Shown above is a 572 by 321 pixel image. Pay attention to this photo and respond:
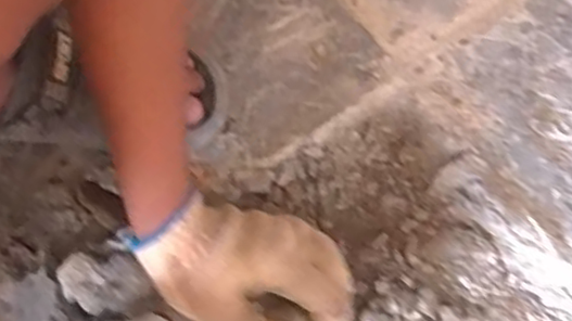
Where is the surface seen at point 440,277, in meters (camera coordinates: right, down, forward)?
(0.128, 0.097, 0.572)

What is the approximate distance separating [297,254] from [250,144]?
0.445ft

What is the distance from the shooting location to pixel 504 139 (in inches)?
23.18

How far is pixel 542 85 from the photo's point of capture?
0.607 m

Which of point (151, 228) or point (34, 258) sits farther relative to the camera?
point (34, 258)

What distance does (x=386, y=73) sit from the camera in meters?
0.612

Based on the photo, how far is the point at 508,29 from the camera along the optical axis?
0.630m

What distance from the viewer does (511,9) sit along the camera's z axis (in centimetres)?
63.6

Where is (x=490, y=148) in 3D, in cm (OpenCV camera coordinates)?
(17.4, -1.1, 58.5)

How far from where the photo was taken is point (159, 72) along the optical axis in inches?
17.31

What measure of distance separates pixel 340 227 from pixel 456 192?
103mm

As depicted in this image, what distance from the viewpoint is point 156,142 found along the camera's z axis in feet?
1.513

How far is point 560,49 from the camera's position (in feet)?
2.033

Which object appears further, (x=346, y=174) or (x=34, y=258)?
(x=346, y=174)

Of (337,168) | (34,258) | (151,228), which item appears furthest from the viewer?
(337,168)

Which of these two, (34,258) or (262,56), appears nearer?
(34,258)

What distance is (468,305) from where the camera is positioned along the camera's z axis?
22.47 inches

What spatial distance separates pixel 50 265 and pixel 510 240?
0.366 meters

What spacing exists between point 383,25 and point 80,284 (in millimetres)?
347

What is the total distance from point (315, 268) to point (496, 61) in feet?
0.877

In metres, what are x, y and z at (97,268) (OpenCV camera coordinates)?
(-0.141, 0.081, 0.520)

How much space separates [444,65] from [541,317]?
22.9cm

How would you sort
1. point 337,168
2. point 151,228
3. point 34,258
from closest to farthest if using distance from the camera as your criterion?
point 151,228
point 34,258
point 337,168
